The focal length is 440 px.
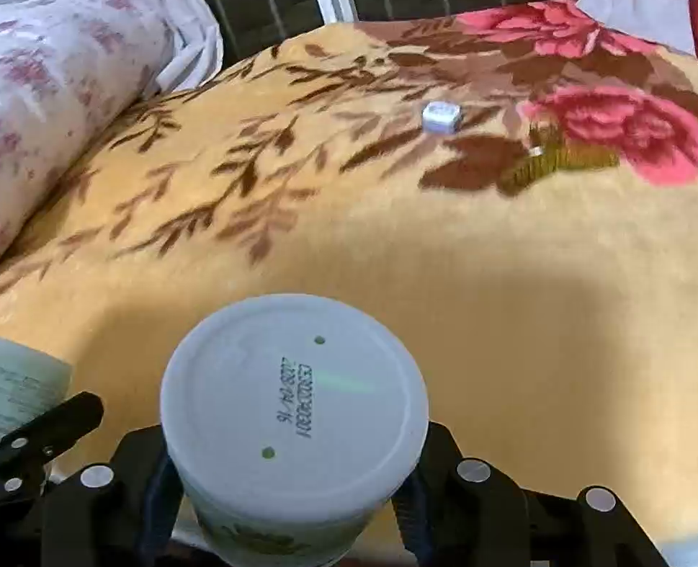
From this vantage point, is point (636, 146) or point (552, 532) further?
point (636, 146)

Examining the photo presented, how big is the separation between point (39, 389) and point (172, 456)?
0.128 metres

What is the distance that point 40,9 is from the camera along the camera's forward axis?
0.466 metres

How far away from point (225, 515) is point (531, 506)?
60 mm

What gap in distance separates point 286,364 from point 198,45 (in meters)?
0.771

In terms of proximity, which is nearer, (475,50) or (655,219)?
(655,219)

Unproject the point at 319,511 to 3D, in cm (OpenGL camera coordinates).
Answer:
(-0.4, -4.0, -7.0)

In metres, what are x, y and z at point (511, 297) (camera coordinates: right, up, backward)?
(0.083, -0.007, -0.216)

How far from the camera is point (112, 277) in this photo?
1.011ft

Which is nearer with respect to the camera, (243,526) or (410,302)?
(243,526)

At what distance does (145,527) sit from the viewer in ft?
0.213

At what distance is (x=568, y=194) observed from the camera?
0.300m

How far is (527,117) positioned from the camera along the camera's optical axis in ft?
1.243

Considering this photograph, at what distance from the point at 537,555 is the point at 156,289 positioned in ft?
0.917

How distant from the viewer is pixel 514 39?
0.520 metres

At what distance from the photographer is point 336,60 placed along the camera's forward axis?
576 mm

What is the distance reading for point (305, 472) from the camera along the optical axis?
0.074 m

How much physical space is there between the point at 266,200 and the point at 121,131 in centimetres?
37.4

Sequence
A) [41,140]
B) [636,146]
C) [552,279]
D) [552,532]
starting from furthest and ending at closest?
[41,140]
[636,146]
[552,279]
[552,532]

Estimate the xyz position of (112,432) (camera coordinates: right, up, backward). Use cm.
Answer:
(-12.6, -8.2, -20.6)

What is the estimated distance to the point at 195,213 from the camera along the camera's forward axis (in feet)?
1.246

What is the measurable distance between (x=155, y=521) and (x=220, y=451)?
0.067ft

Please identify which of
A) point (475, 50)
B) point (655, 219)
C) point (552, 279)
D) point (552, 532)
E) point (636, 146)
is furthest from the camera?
point (475, 50)
